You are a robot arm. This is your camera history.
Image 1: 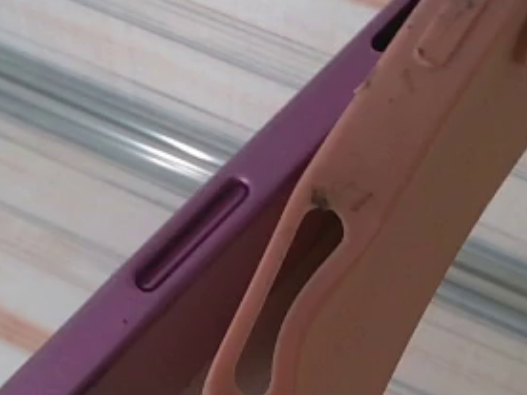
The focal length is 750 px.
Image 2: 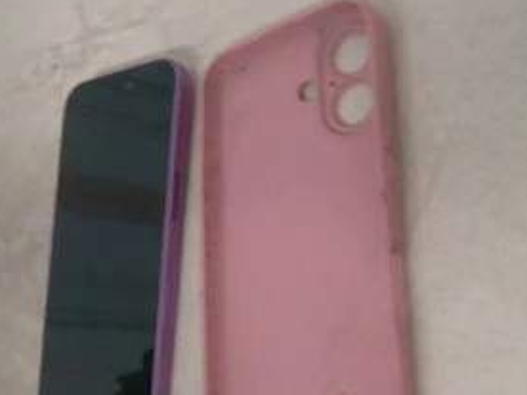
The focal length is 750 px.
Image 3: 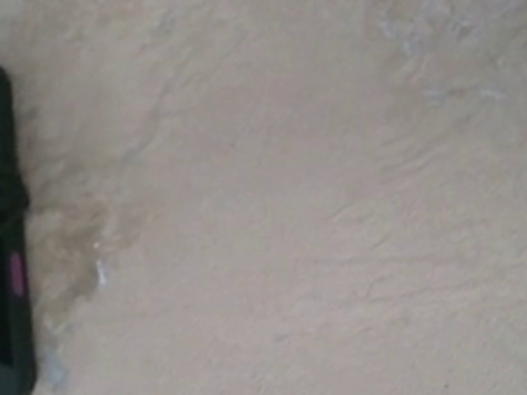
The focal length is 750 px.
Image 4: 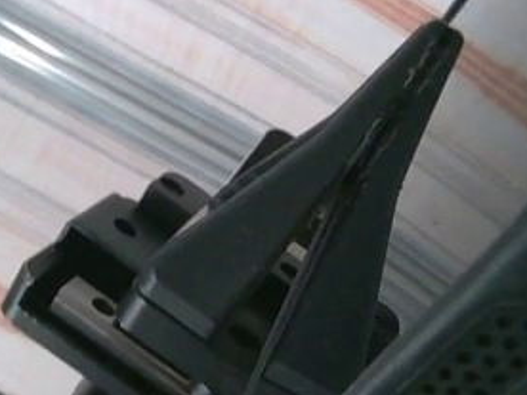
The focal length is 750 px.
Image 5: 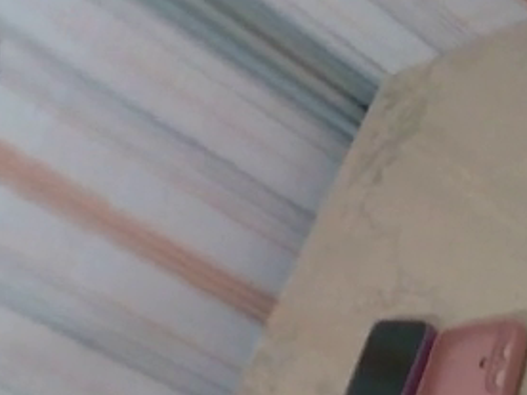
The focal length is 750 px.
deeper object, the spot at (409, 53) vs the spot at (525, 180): the spot at (409, 53)
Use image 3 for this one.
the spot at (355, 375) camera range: 9.0in
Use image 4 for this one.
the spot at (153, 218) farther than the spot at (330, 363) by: 1.6in
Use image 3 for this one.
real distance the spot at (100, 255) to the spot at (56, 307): 1.2in
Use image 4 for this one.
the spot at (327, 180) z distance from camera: 6.1in
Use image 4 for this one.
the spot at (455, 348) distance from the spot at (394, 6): 20.6in
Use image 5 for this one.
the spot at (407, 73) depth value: 30.8in
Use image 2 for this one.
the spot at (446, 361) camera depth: 8.3in
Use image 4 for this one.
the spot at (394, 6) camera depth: 22.3in
